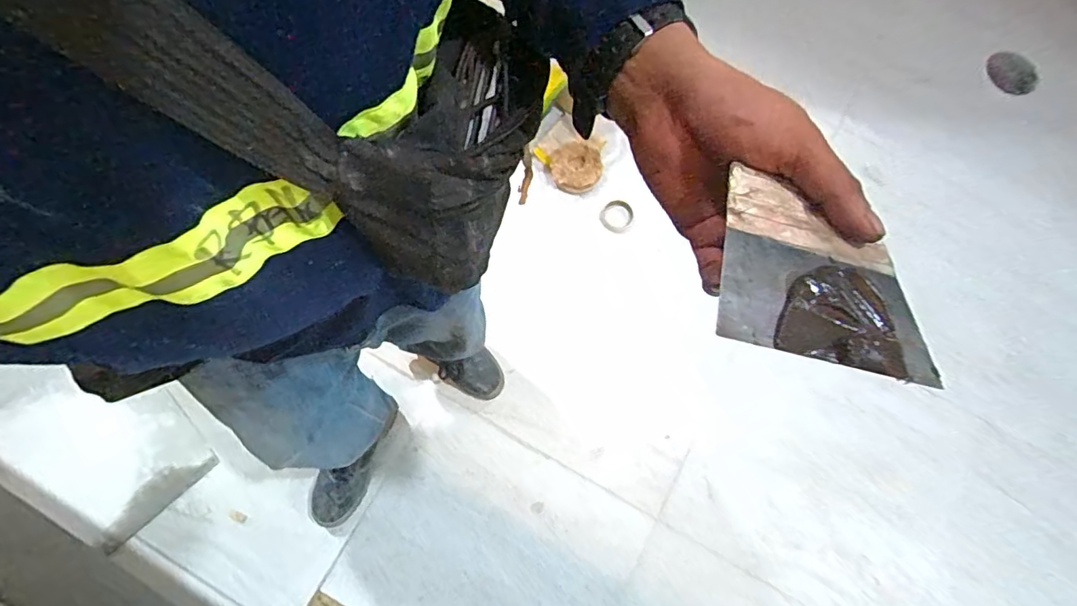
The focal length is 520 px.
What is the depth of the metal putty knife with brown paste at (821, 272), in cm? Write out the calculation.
Opposite edges: (716, 320), (940, 374)
Physical size ~ 10.6 cm
Apparent size = sqrt((940 - 716)**2 + (374 - 320)**2) = 230 px
Depth = focal length * physical size / apparent size = 520 * 10.6 / 230 = 24.0 cm
